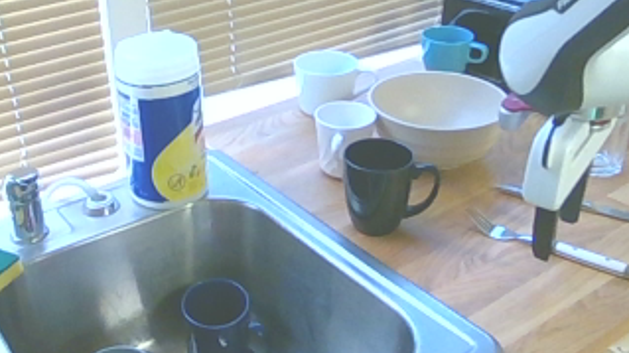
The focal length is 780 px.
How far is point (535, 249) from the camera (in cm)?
84.0
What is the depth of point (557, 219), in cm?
80.3
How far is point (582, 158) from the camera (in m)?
0.791
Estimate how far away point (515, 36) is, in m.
0.659
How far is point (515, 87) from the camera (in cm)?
66.5
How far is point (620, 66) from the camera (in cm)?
62.8
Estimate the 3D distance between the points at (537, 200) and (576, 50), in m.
0.215
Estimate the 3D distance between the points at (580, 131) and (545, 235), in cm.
13.1
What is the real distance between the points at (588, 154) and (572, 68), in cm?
23.9
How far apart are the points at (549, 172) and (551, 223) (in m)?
0.093
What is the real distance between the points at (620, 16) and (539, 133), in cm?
22.1
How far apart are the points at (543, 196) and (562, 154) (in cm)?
4.7
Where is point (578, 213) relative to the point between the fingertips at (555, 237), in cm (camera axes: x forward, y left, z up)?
1.5, -3.4, 2.4
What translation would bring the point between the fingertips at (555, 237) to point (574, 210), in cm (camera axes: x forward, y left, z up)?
1.6, -3.0, 2.8
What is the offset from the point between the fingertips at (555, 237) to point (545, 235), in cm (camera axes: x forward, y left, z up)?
-5.2, 3.4, 1.2
